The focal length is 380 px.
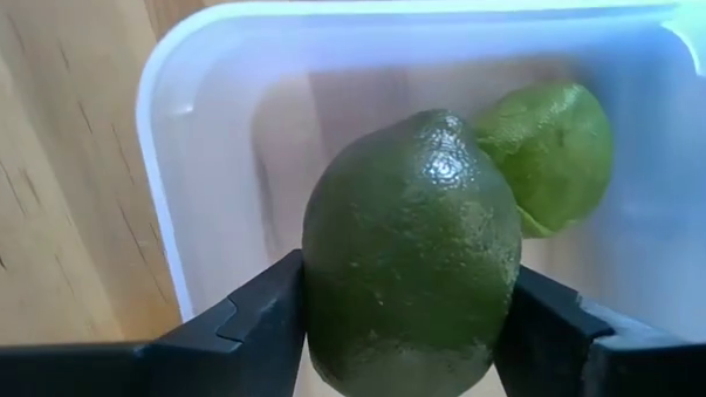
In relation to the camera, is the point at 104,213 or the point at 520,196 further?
the point at 104,213

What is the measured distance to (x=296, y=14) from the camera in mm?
116

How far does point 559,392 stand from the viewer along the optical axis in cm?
6.5

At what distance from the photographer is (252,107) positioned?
0.417 feet

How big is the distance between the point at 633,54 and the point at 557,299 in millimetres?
103

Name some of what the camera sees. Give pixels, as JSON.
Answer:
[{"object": "clear bin", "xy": [192, 129]}, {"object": "clear basket", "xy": [204, 70]}]

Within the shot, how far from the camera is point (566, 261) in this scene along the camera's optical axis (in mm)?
148

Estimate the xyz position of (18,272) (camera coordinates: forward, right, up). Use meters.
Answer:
(0.131, -0.114, -0.025)

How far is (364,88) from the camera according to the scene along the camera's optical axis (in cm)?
13.0

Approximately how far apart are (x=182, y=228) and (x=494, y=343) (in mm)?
107

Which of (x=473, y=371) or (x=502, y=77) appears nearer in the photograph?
(x=473, y=371)

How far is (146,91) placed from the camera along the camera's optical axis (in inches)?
4.79

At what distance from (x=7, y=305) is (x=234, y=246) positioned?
79mm

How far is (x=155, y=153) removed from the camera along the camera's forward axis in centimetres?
12.7

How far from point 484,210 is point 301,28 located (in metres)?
0.085

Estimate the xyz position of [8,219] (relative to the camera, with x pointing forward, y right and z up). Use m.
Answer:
(0.126, -0.112, -0.007)

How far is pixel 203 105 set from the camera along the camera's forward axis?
0.410 ft

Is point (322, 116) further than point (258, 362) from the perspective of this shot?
Yes
